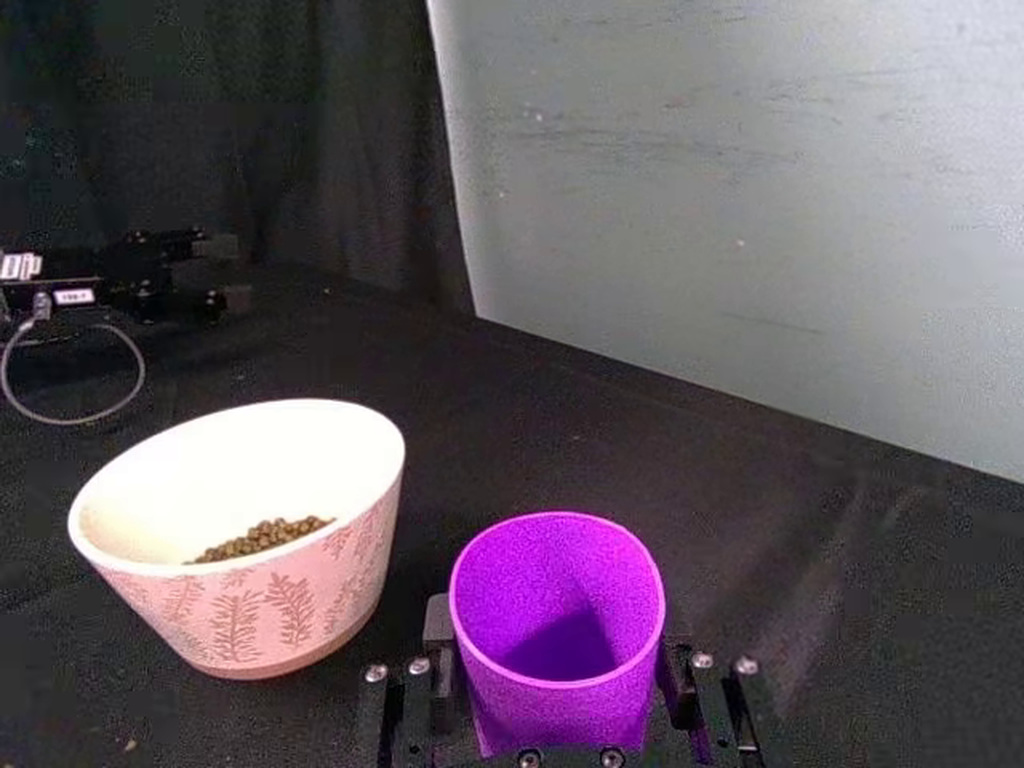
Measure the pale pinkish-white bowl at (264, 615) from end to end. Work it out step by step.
Actual size ≈ 12.8 cm
Opposite edges: (151, 624), (375, 412)
Size in the image = √((375 − 151)² + (624 − 412)²) = 308 px
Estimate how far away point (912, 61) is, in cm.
55.6
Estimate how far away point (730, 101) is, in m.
0.681
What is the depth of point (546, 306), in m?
0.994
